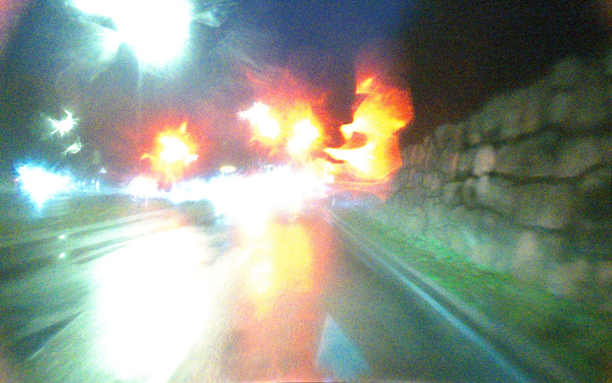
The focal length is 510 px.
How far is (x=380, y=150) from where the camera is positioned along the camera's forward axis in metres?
46.7

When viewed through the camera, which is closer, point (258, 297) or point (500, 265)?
point (258, 297)

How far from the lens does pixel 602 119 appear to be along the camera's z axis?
5.99 metres

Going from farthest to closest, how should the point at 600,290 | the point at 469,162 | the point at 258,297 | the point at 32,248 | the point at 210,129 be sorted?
1. the point at 210,129
2. the point at 32,248
3. the point at 469,162
4. the point at 258,297
5. the point at 600,290

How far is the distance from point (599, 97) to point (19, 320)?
700 centimetres

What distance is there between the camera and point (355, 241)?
1529 centimetres

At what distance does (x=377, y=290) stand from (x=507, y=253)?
2.11 meters

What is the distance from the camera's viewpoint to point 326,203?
46.6m

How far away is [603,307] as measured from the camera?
549cm

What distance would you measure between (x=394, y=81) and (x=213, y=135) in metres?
30.6

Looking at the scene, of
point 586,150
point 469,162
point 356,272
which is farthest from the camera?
point 469,162

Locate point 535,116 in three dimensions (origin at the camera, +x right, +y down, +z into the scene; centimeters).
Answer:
(332, -101, 760)

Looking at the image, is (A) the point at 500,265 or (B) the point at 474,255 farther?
(B) the point at 474,255

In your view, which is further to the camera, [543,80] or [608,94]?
[543,80]

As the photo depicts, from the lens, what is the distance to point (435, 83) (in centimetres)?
2884

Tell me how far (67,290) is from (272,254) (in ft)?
17.1

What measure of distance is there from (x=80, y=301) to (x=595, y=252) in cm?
630

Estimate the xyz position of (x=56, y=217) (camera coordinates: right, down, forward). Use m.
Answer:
(-9.30, 1.01, 18.84)

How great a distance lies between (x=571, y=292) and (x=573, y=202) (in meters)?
1.02

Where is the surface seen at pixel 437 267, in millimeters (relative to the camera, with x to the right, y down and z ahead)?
(2273, 1357, 9240)

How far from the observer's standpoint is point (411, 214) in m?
15.0

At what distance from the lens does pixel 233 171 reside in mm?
55746

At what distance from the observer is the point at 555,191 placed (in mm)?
6850
